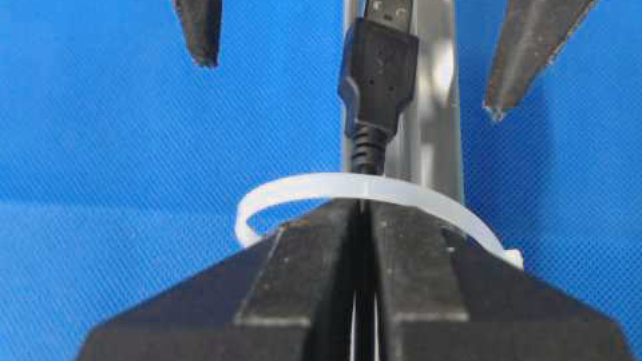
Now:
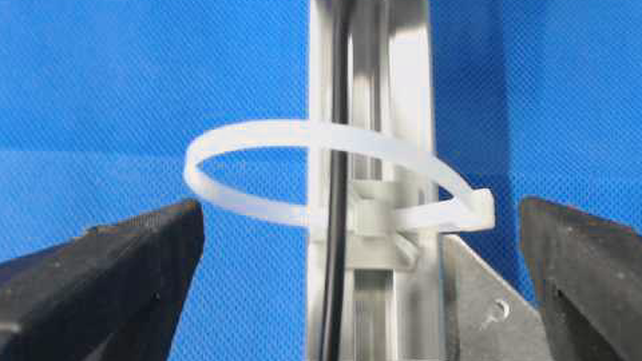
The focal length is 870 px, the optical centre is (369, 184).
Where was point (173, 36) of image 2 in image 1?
[208, 99]
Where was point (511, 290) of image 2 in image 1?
hidden
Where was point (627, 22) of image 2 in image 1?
out of view
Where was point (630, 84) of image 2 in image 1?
out of view
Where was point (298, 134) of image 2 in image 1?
[344, 188]
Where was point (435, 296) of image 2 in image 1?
hidden
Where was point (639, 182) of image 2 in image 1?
out of view
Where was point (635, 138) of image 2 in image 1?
out of view
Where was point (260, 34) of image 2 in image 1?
[292, 98]
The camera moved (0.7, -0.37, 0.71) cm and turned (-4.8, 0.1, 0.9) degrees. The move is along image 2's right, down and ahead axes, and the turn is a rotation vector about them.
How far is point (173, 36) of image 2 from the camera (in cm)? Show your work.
Match in image 1: (208, 99)
Lens distortion: small
Without the rotation = (208, 99) rotated by (4.8, -0.1, -0.9) degrees = (203, 27)
Parallax in x = 203 - 173 = 30 px
Pixels from centre = 203 - 369 = -166 px
Depth = (focal length * move right - pixels from centre * move ahead) / parallax = (870 * 0.7 - (-166) * 0.71) / 30 = (609 - (-117.86)) / 30 = 726.86 / 30 = 24.2 cm
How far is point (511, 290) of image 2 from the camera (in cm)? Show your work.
Match in image 1: hidden, so can't triangulate
Depth by eye ~ 19.4 cm
